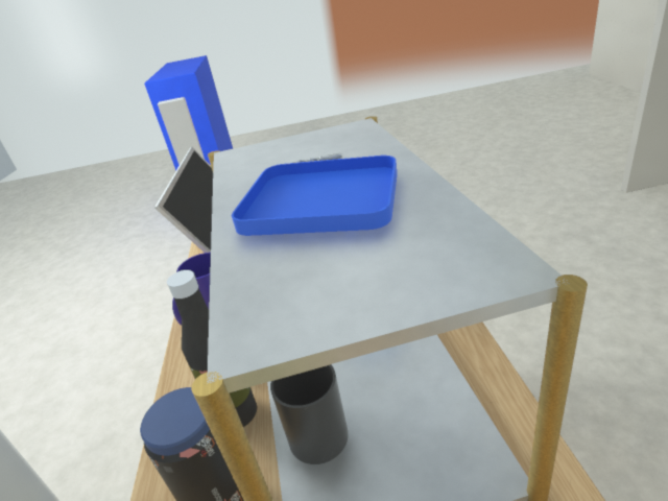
How much farther into the scene does the tray seen at column 319, row 197 lie than the jar seen at column 186, row 450 (cm)? Roughly is fine. Leave out the unit.
=> 7
Depth reading at the mug seen at column 315, row 421 (cm)? Roughly is fine. Leave out the unit.
=> 48
Camera-to-pixel column 395, row 414 range (cm)? Roughly is fine. Leave out the unit.
=> 56
What's the depth to pixel column 505, row 438 (cm)? Roughly is fine. Leave out the unit.
=> 52
depth of pixel column 650, row 451
[cm] Roughly is fine. Leave out the unit.
=> 130
How far away from the viewer does pixel column 301, row 210 sit (cm)? Roughly is fine. Leave out the unit.
=> 47
